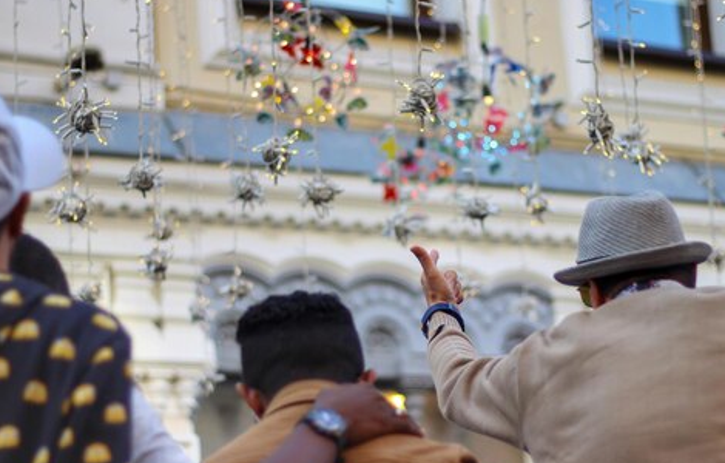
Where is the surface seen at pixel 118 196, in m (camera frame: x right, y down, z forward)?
(-0.98, -0.14, 7.66)

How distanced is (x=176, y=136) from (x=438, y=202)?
142 cm

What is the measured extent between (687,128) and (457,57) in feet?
4.72

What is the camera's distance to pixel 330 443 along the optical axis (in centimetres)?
252

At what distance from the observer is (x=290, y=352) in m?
2.89

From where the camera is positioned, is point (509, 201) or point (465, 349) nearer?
point (465, 349)

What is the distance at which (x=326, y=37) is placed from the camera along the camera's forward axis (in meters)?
8.26

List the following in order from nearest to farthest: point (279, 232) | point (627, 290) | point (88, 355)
1. point (88, 355)
2. point (627, 290)
3. point (279, 232)

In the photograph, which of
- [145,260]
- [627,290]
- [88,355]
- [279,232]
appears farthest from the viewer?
[279,232]

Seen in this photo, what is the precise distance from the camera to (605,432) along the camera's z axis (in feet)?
10.9

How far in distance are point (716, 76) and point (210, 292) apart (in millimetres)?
3137

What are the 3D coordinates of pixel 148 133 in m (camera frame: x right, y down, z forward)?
(-0.86, -0.39, 7.65)

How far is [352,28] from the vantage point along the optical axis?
8.36 metres

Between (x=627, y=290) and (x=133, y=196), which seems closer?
(x=627, y=290)

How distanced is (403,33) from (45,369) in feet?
21.4

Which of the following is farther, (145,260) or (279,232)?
(279,232)

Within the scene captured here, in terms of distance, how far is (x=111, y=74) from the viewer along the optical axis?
301 inches

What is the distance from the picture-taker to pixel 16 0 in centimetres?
705

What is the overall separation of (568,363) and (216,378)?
4288 millimetres

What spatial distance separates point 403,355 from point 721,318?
5.07 meters

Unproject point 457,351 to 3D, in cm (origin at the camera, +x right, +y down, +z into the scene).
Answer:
(18, 23, 370)

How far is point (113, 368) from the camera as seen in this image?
2156mm

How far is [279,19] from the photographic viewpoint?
7627 millimetres
